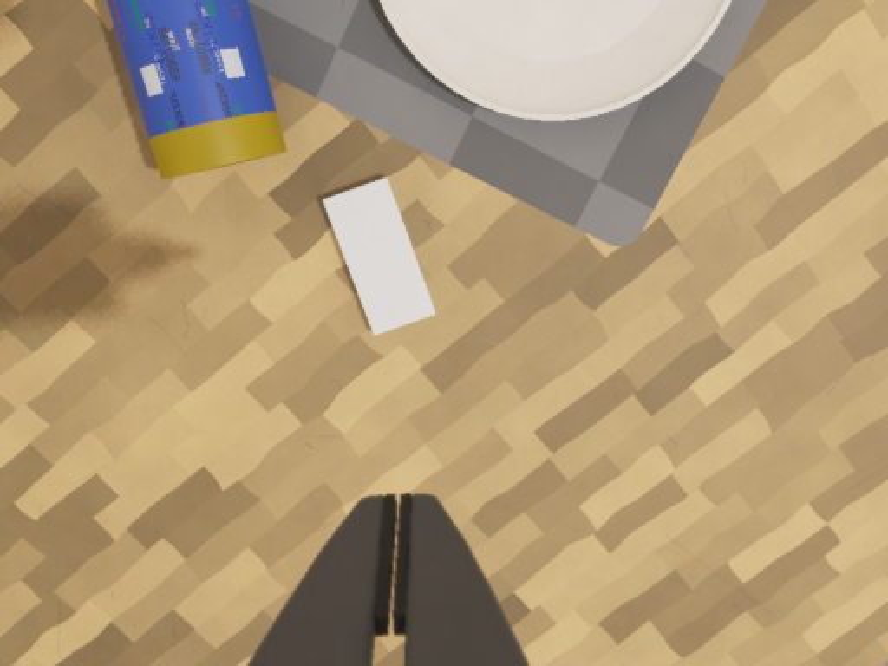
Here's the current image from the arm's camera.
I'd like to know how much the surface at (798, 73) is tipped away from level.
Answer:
~0 deg
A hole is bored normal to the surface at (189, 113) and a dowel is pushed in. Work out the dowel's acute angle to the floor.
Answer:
~86 deg
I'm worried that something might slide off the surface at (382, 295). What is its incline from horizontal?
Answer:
~0 deg
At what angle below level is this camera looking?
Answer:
~76 deg
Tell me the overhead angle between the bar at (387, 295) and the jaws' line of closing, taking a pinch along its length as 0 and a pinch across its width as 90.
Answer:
~73 deg
